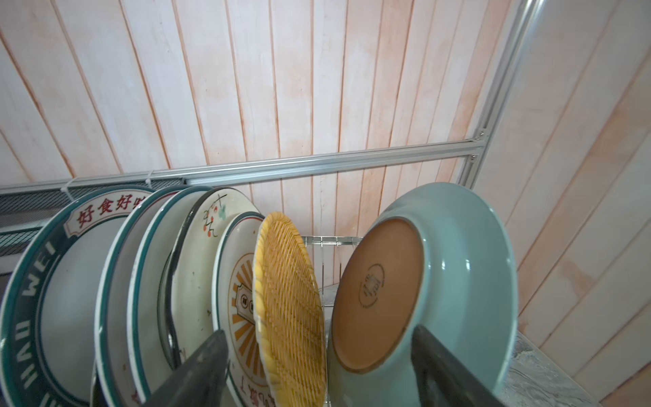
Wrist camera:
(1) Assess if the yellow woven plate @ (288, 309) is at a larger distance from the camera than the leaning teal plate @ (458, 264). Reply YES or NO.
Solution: YES
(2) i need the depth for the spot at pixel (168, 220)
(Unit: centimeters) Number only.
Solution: 15.9
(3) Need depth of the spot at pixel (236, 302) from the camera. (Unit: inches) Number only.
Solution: 7.4
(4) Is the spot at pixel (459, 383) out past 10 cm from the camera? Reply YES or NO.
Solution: NO
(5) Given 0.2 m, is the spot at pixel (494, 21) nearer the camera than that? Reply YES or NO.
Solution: NO
